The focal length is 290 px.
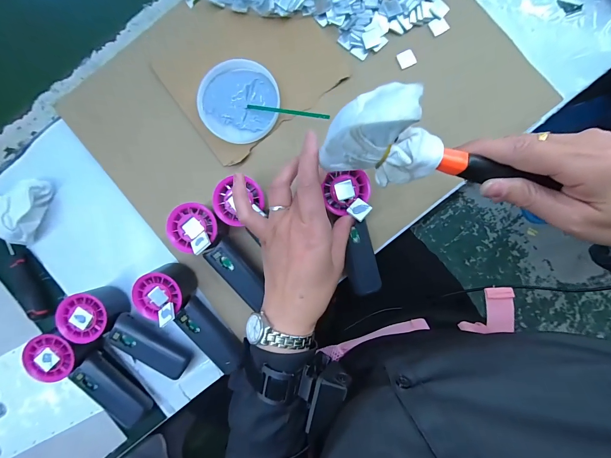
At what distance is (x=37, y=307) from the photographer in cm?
37.3

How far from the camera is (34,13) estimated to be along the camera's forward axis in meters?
0.52

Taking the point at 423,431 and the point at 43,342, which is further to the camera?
the point at 43,342

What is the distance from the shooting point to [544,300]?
3.490ft

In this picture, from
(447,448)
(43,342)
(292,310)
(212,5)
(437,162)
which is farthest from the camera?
(212,5)

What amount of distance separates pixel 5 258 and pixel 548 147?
0.59m

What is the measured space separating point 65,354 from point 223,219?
0.24 meters

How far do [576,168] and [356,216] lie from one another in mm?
175

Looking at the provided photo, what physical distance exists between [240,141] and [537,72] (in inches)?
15.26

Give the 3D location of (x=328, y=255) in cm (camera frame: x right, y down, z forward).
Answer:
(2.1, 2.4, 26.0)

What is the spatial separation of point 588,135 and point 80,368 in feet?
1.77

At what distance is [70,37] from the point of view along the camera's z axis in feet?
1.85

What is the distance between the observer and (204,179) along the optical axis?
0.48 m

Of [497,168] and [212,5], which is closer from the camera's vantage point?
[497,168]

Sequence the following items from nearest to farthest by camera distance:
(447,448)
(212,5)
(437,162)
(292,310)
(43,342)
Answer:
1. (447,448)
2. (437,162)
3. (292,310)
4. (43,342)
5. (212,5)

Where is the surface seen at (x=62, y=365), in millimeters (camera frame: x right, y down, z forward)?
(-282, 158, 336)

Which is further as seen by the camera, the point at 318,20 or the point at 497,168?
the point at 318,20

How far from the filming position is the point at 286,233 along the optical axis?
26.3 cm

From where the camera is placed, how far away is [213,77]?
1.186ft

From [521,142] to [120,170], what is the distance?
1.459 ft

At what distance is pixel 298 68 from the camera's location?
0.37m

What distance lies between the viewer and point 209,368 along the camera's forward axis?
1.254 feet

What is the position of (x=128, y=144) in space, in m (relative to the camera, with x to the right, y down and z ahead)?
(-0.251, -0.120, 0.410)
